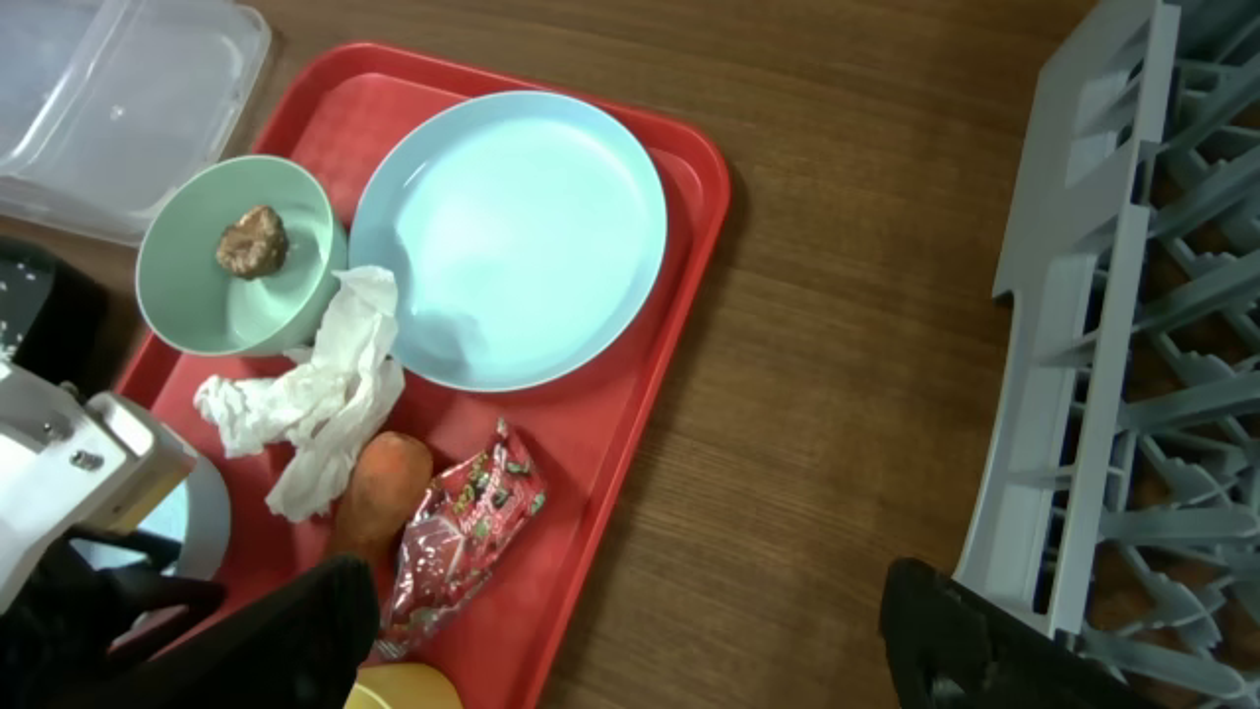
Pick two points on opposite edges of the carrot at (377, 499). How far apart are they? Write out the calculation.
True span: about 3.3 cm
Edges: (348, 487), (410, 513)
Apparent span = sqrt((410 - 348)^2 + (513 - 487)^2) = 67 px
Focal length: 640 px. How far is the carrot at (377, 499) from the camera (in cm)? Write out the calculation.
Depth = focal length * true span / apparent span = 640 * 3.3 / 67 = 31.5 cm
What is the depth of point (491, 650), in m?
0.32
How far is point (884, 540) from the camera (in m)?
0.32
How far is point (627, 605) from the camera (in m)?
0.32
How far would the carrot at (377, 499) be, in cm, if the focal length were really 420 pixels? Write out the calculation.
Depth = focal length * true span / apparent span = 420 * 3.3 / 67 = 20.7 cm
